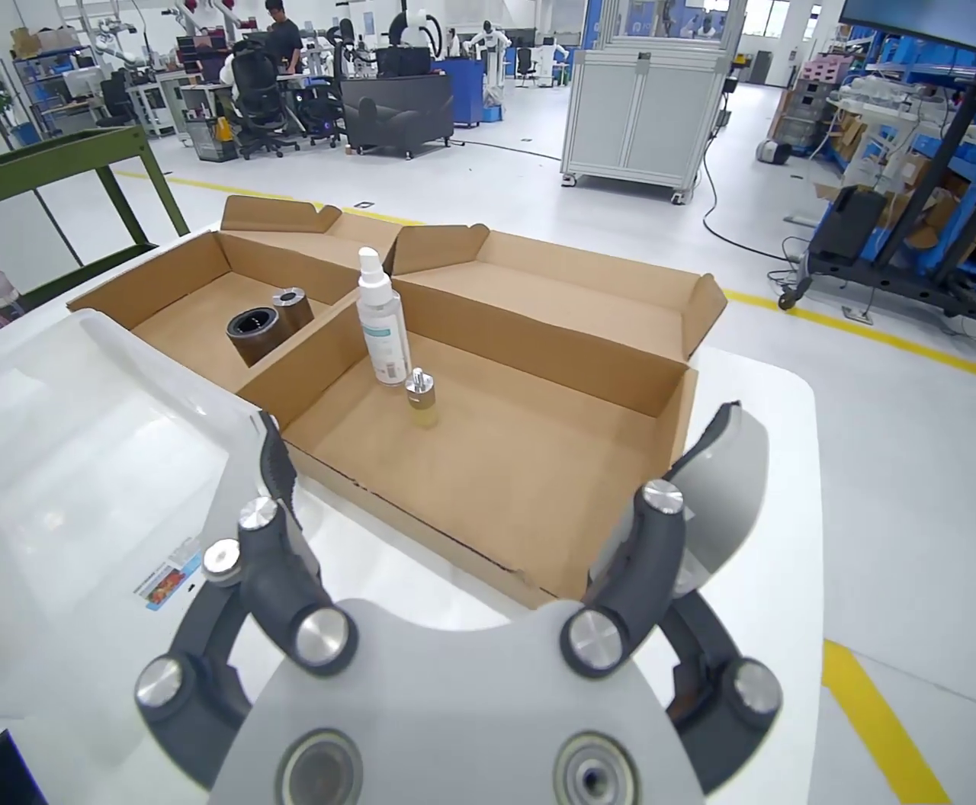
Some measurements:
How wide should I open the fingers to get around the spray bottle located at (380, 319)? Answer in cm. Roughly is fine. 4
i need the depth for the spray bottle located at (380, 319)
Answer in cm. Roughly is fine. 32
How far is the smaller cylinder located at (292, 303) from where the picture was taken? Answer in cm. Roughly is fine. 37
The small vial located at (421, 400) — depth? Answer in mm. 327
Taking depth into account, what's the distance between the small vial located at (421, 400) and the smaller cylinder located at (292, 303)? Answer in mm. 172
